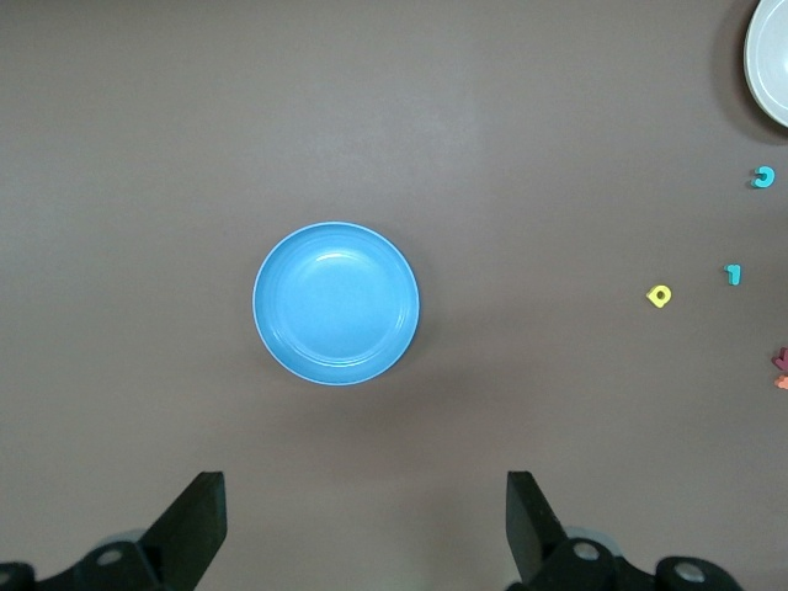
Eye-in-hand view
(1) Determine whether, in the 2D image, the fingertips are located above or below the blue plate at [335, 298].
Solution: below
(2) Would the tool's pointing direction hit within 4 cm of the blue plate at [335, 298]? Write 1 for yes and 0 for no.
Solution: 0
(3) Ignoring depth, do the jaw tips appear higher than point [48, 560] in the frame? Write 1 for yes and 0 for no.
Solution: 1
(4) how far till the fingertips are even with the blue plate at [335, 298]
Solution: approximately 42.7 cm
